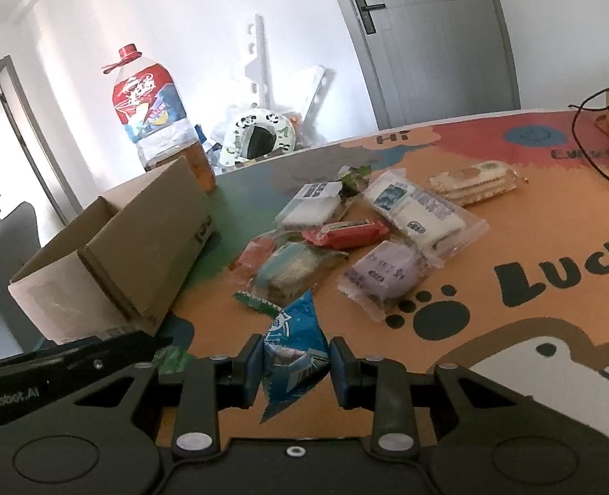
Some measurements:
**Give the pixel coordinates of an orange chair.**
The camera can't see the orange chair from here.

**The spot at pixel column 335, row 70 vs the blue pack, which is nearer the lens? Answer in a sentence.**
Looking at the spot at pixel column 335, row 70 and the blue pack, the camera sits closer to the blue pack.

